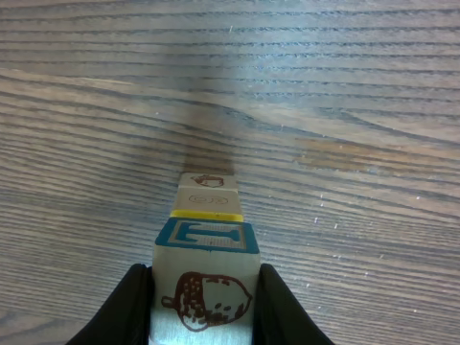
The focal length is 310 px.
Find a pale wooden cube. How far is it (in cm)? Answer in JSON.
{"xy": [206, 263], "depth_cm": 8.5}
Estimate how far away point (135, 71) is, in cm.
17.5
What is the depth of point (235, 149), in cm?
18.2
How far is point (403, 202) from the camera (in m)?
0.184
